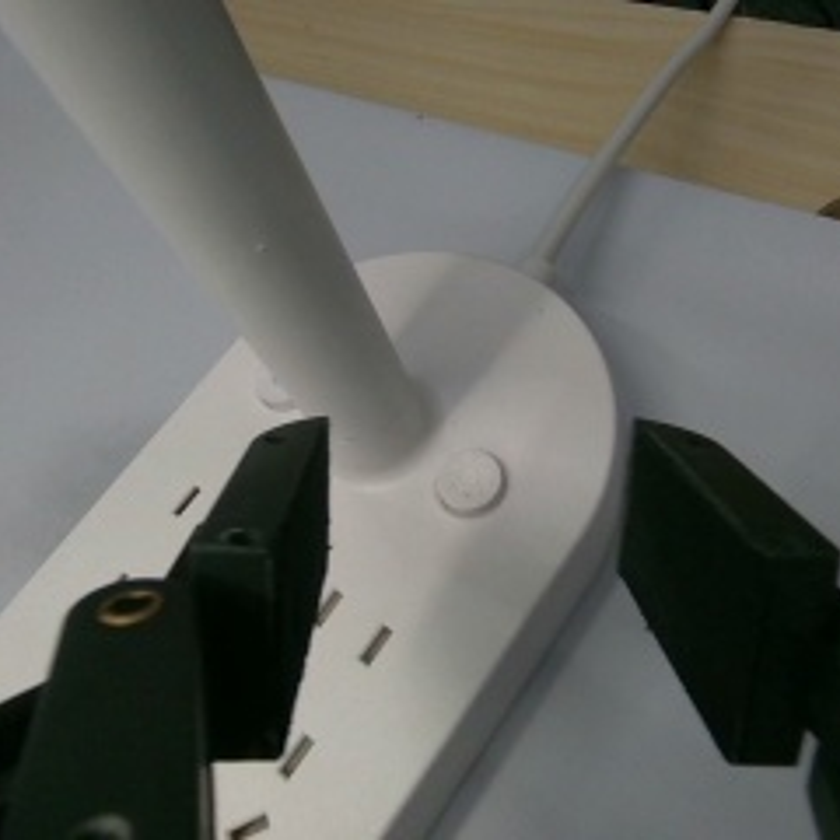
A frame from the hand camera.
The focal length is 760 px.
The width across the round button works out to 0.5 inches.
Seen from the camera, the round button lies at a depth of 5.9 inches.
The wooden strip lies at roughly 9.4 inches from the camera.
